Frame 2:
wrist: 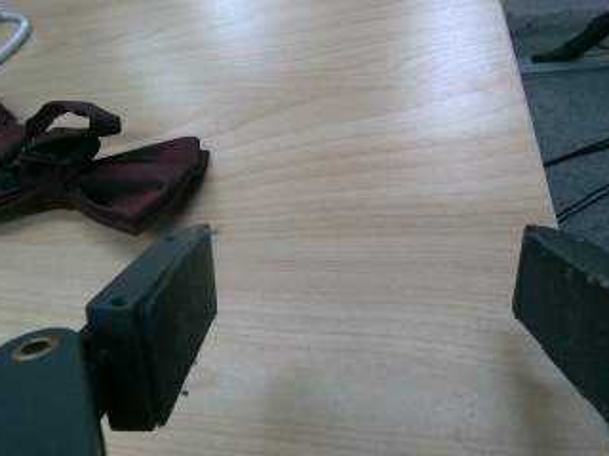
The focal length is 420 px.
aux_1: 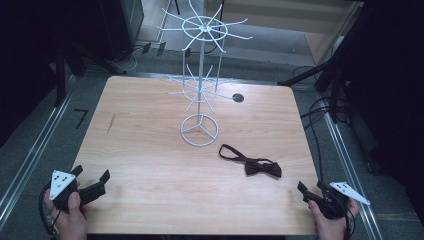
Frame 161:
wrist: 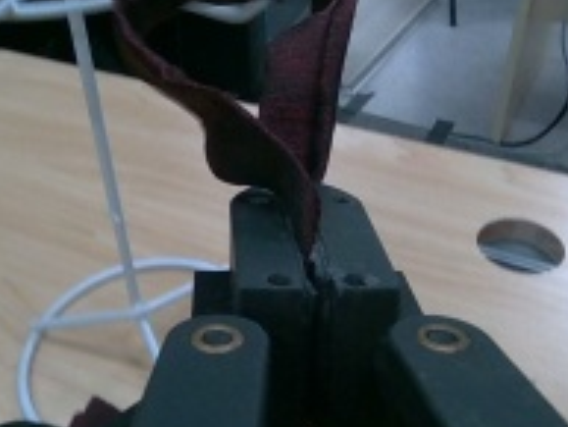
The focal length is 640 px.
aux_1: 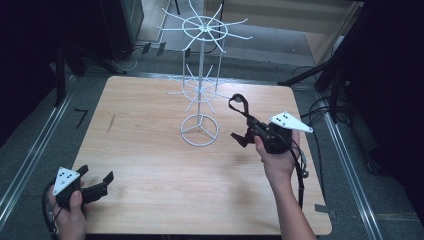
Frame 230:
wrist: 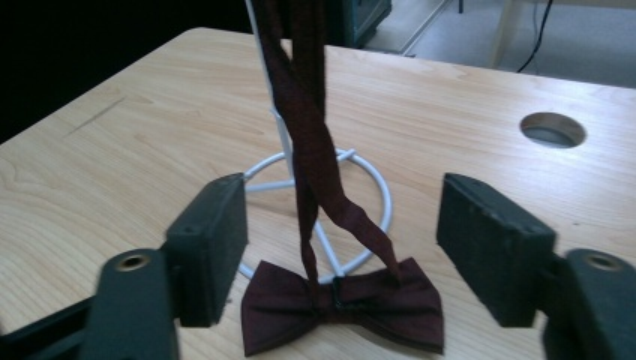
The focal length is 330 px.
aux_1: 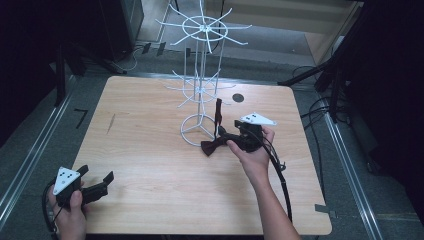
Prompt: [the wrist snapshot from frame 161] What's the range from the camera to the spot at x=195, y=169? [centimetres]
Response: 46.1 cm.

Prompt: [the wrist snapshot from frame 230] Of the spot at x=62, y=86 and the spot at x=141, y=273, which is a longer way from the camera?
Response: The spot at x=62, y=86.

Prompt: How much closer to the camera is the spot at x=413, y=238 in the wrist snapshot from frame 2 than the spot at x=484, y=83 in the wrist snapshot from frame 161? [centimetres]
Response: 177.5 cm.

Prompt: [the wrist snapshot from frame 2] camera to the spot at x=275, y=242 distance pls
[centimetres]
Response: 15.2 cm.

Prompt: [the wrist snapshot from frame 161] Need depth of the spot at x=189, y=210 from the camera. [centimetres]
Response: 42.4 cm.

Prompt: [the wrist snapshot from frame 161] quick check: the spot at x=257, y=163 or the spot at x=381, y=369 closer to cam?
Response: The spot at x=381, y=369.

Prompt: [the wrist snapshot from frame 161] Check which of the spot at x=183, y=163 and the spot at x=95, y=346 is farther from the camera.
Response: The spot at x=183, y=163.

